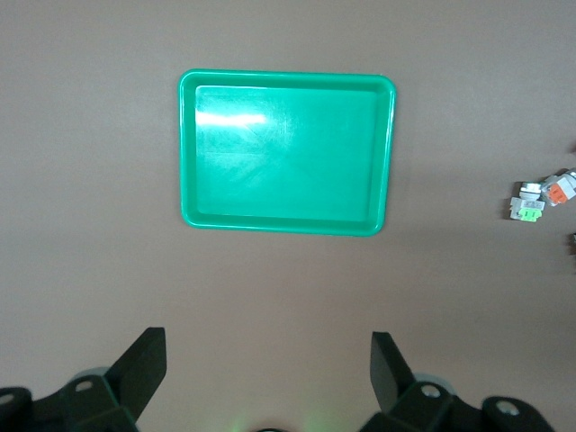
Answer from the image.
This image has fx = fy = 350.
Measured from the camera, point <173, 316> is 65 cm away.
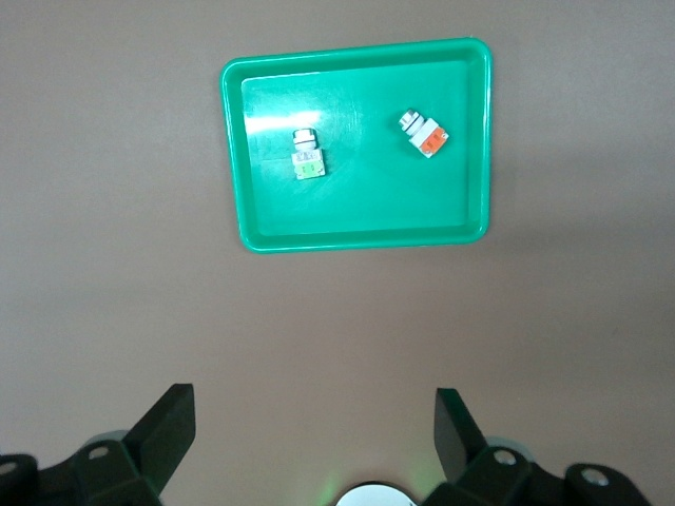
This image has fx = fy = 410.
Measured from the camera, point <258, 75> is 53 cm away.
